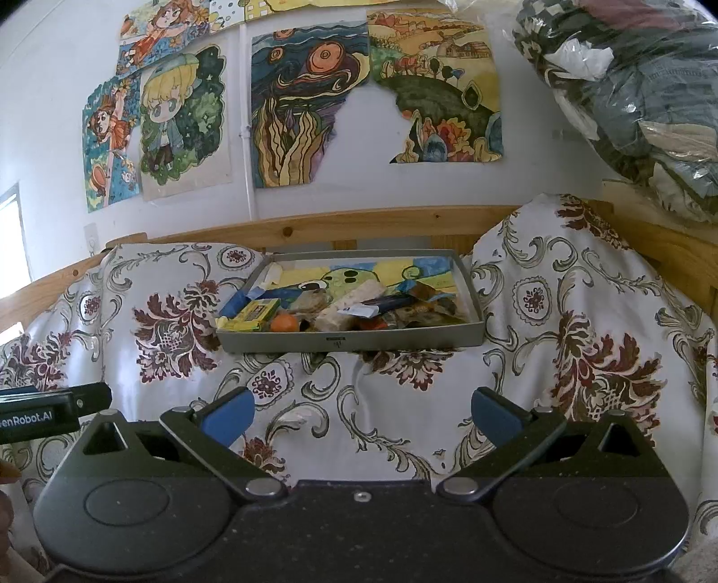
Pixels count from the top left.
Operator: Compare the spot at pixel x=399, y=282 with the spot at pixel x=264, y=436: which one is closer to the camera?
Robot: the spot at pixel x=264, y=436
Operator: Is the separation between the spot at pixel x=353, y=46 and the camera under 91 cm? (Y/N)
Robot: Y
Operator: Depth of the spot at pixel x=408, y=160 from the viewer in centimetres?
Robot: approx. 63.0 cm
